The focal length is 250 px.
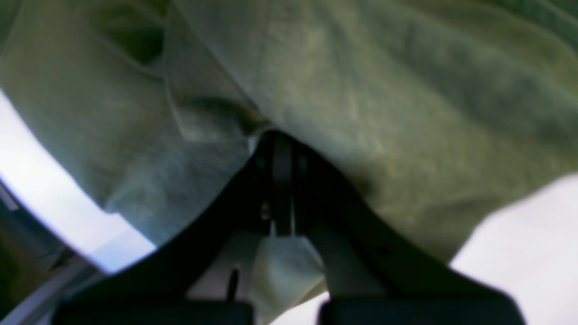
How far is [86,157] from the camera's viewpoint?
134 mm

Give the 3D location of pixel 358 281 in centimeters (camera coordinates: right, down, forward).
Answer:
(1.7, 2.9, 6.1)

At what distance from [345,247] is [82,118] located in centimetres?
14.4

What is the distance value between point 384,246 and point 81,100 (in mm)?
153

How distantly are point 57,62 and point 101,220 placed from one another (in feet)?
0.29

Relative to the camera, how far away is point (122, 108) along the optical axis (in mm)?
124

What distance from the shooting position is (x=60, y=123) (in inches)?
5.07

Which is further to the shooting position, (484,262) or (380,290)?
(484,262)

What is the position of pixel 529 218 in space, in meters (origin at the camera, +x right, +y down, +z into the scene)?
(0.132, 0.031, 0.134)

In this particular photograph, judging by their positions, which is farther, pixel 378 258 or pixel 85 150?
pixel 85 150

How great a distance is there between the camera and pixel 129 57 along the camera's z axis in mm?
116

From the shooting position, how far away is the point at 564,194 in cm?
12.8

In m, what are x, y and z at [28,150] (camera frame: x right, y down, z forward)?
(-0.149, -0.007, 0.139)

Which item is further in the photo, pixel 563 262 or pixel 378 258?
pixel 563 262

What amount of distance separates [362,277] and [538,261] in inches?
6.17

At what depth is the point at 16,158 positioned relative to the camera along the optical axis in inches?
5.56

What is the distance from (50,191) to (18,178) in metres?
0.02

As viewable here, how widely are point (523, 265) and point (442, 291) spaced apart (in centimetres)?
15.0

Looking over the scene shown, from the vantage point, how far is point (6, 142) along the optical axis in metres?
0.14

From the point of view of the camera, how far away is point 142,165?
5.30 inches

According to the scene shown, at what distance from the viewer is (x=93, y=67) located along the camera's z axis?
11.8 centimetres
